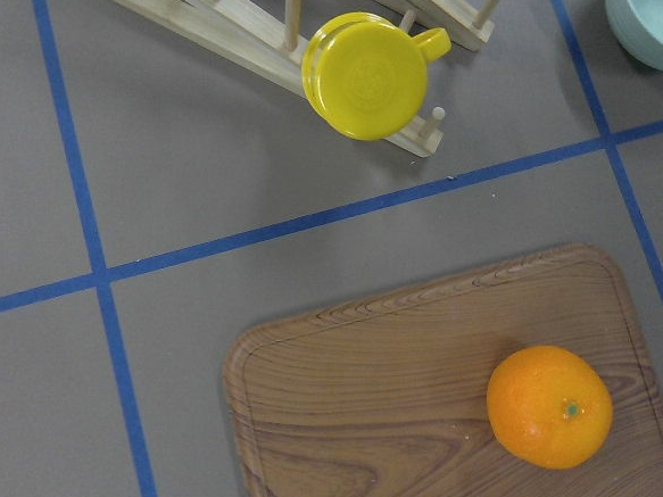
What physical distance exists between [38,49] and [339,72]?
24.4 cm

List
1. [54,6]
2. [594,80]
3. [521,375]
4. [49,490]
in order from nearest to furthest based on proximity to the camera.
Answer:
[521,375] → [49,490] → [54,6] → [594,80]

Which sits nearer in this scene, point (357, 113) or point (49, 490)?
point (357, 113)

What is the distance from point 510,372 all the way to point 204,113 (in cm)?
28.1

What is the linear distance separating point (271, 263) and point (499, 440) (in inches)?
7.62

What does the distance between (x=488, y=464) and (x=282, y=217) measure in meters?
0.223

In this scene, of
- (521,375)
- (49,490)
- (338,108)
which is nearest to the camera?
(338,108)

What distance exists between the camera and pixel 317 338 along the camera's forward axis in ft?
1.188

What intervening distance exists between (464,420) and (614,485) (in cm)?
11.6

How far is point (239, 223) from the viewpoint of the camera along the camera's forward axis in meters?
0.384

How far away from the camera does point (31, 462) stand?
1.144 ft

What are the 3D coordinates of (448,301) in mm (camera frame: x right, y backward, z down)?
(83, -375, 38)

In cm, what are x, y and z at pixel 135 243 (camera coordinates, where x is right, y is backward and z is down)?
(-13.8, -37.5, -0.3)

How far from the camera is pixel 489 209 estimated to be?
15.85 inches

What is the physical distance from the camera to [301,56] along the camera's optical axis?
0.351m

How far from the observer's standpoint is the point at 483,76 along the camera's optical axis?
41.9 cm

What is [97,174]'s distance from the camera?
0.379 m

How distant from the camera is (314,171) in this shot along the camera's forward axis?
395 millimetres

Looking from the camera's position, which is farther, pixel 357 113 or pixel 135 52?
pixel 135 52

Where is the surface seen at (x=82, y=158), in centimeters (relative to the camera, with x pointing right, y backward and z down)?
(-17.9, -38.0, -6.5)

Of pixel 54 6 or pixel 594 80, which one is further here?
pixel 594 80

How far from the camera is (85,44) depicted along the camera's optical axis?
1.285 feet

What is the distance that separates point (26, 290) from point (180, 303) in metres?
0.104
